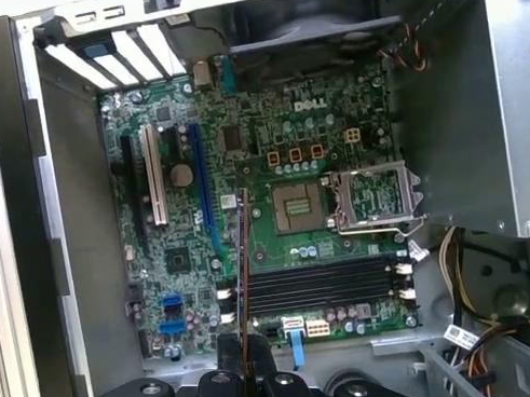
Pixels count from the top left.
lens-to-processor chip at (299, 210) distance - 14 in
